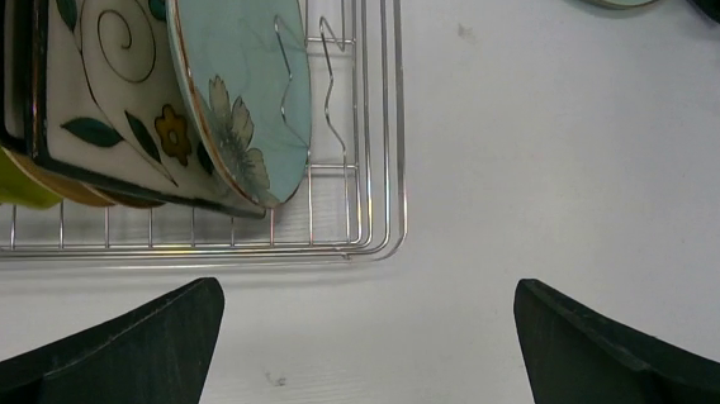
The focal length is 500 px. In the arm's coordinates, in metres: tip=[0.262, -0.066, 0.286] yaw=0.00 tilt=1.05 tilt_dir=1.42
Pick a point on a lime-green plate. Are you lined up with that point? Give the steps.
Lime-green plate: pixel (4, 172)
Spot straight below the gripper: (299, 298)
Gap right in the picture ~ -0.167 m
Gap up in the picture ~ 0.063 m
Picture right, in the arm's axes = (cos(yaw), sin(yaw)) = (cos(0.00), sin(0.00)) = (1.000, 0.000)
Picture up, in the arm's axes = (-sin(yaw), cos(yaw)) = (0.000, 1.000)
Move = gap right * picture right + gap up * picture up = -0.167 * (1.000, 0.000) + 0.063 * (0.000, 1.000) = (-0.167, 0.063) m
New position = tip + move = (0.262, -0.066) + (-0.167, 0.063) = (0.095, -0.003) m
Distance to move = sqrt((-0.167)**2 + 0.063**2) = 0.178 m
Lined up (within 0.02 m)? 0.178 >= 0.02, so no
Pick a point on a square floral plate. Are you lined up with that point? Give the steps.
Square floral plate: pixel (108, 58)
Spot straight below the gripper: (299, 298)
Gap right in the picture ~ -0.105 m
Gap up in the picture ~ 0.107 m
Picture right, in the arm's axes = (cos(yaw), sin(yaw)) = (cos(0.00), sin(0.00)) = (1.000, 0.000)
Picture up, in the arm's axes = (-sin(yaw), cos(yaw)) = (0.000, 1.000)
Move = gap right * picture right + gap up * picture up = -0.105 * (1.000, 0.000) + 0.107 * (0.000, 1.000) = (-0.105, 0.107) m
New position = tip + move = (0.262, -0.066) + (-0.105, 0.107) = (0.157, 0.041) m
Distance to move = sqrt((-0.105)**2 + 0.107**2) = 0.150 m
Lined up (within 0.02 m)? 0.150 >= 0.02, so no
